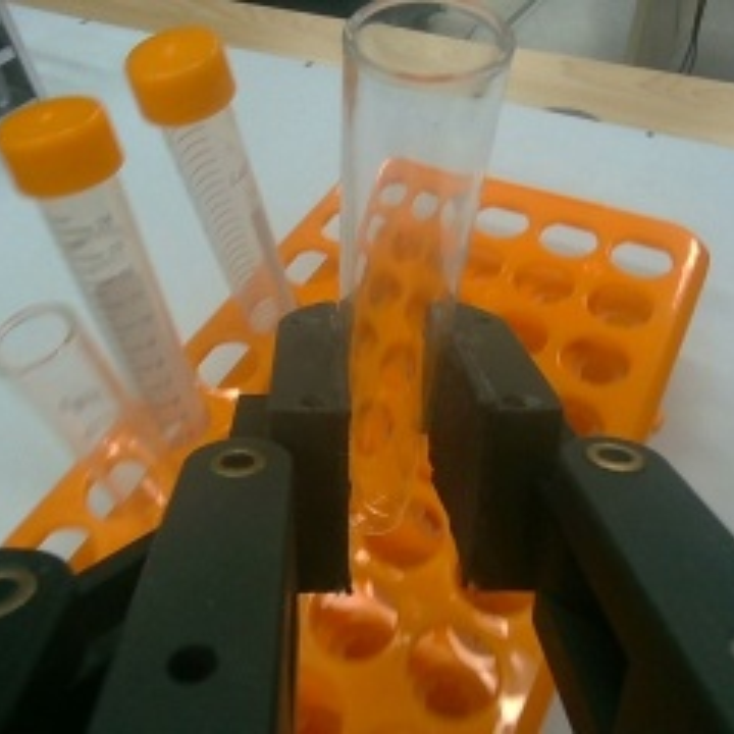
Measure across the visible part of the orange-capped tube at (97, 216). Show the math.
Actual size ≈ 8.3 cm
Edge pixels: (35, 101), (206, 418)
Size in pixels = √((206 - 35)² + (418 - 101)²) = 360 px
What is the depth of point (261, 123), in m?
0.365
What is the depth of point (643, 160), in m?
0.308
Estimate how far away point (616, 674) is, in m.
0.066
